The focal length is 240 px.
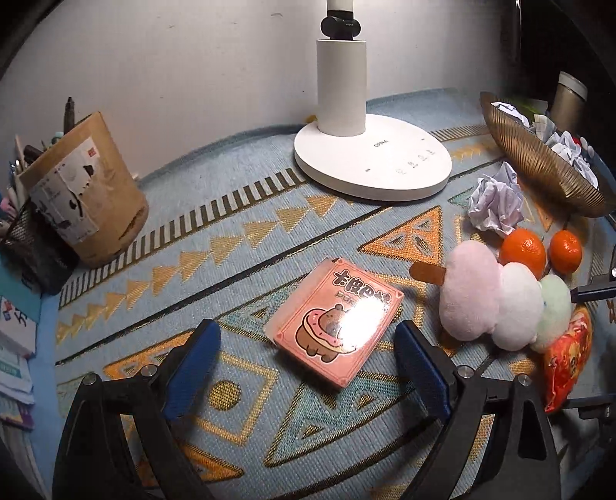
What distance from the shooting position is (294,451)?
3.30 inches

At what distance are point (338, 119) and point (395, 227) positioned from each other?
0.398 ft

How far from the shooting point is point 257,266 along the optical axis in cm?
14.8

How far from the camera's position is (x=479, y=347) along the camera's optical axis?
10.2 centimetres

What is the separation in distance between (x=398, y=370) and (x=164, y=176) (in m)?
0.276

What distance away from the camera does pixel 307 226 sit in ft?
0.539

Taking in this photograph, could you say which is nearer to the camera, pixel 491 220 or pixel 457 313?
pixel 457 313

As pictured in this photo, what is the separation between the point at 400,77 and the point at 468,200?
0.755 ft

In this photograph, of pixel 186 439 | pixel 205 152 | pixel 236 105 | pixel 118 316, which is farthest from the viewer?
pixel 205 152

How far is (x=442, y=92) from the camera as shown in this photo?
293mm

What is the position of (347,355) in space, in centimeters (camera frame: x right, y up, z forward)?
(1.8, -4.2, 9.4)

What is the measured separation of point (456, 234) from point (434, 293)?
0.057 m

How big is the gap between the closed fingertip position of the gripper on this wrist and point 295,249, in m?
0.046

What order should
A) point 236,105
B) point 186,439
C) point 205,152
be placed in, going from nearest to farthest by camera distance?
point 186,439, point 236,105, point 205,152

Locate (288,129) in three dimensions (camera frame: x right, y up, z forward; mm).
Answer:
(-19, 151, 253)

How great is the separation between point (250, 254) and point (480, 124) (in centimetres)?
44.2

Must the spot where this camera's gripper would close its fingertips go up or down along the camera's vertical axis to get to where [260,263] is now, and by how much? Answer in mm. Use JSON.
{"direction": "up", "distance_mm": 31}

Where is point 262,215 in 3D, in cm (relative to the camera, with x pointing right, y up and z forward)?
(-3.2, 3.1, 17.5)

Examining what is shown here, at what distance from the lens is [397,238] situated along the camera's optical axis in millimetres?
153

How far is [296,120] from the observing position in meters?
0.253

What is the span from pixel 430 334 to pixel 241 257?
0.125 meters

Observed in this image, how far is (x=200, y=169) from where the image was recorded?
22.4 cm

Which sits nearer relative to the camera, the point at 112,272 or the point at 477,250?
the point at 477,250

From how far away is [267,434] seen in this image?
0.294 ft

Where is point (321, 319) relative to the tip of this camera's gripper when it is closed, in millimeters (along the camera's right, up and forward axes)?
(7, 6, -27)

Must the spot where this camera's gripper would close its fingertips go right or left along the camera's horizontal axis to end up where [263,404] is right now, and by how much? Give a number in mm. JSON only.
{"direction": "left", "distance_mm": 20}
